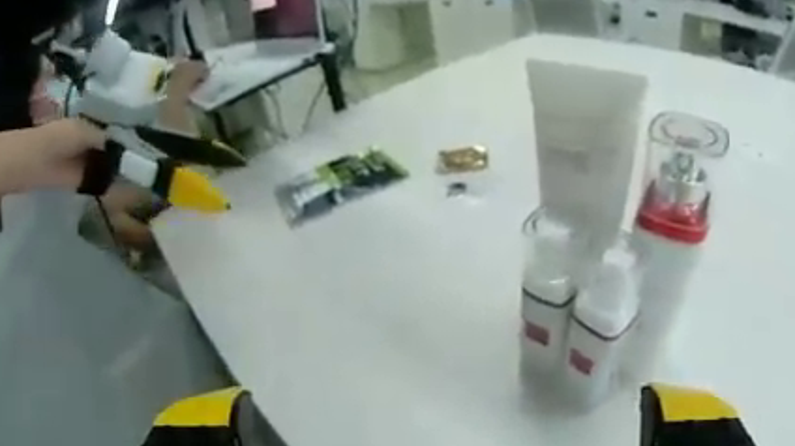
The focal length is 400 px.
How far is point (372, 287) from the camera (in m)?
0.339
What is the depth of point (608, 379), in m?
0.200
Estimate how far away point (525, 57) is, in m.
0.905
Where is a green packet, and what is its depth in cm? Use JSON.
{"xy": [342, 180], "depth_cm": 50.0}
